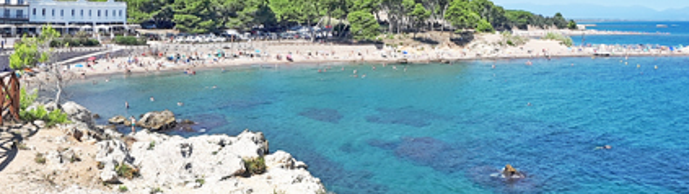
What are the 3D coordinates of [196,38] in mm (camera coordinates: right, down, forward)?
(-18564, -7342, 75686)

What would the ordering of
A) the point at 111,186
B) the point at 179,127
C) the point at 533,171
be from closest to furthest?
the point at 111,186 < the point at 533,171 < the point at 179,127

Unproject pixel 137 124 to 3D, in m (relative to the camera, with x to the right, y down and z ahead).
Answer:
(-10.94, 1.49, 31.61)

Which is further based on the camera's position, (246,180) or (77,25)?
(77,25)

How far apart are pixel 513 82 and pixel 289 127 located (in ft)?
106

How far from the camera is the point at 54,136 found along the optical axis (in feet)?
51.6

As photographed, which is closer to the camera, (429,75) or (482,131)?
(482,131)

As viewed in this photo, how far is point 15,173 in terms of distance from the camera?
36.1 ft

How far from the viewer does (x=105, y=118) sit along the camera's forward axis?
33.7m

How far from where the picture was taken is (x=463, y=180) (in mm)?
24242

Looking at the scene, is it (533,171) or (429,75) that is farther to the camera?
(429,75)

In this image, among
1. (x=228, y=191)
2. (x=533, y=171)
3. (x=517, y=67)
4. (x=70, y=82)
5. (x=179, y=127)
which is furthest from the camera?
(x=517, y=67)

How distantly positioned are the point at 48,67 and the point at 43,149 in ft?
106

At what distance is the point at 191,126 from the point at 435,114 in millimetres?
15429

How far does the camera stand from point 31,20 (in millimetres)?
68148

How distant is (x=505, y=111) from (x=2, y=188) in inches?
1419

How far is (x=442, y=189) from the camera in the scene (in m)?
22.7

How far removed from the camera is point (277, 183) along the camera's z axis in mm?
17676

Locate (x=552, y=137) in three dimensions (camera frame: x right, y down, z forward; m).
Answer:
(10.29, 2.03, 33.82)

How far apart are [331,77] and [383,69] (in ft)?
34.7

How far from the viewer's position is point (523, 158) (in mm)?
28431

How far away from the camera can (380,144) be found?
30039 mm

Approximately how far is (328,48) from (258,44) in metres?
9.43
